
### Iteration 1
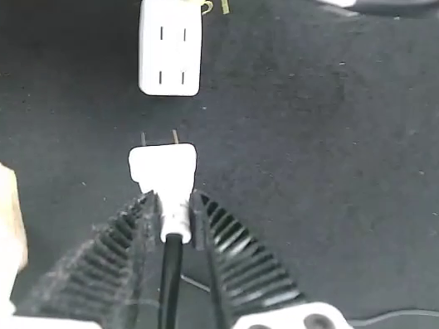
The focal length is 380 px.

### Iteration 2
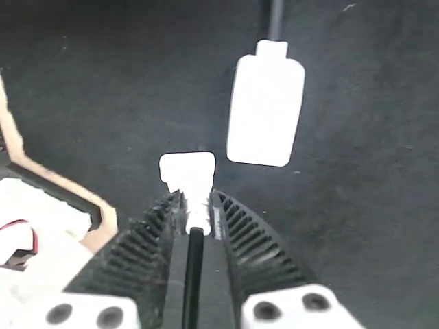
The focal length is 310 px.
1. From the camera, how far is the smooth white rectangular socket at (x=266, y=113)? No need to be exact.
0.14 m
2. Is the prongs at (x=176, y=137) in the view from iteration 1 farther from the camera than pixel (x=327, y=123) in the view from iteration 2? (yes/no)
yes
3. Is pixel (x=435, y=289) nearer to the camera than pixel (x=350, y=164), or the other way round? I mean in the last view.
pixel (x=350, y=164)
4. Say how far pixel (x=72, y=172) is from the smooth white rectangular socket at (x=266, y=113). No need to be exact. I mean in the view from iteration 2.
0.12 m
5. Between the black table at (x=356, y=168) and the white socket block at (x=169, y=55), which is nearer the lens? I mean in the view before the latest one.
the white socket block
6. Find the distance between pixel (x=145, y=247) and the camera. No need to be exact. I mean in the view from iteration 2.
0.09 m
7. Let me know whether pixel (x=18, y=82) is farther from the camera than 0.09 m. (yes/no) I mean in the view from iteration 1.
yes
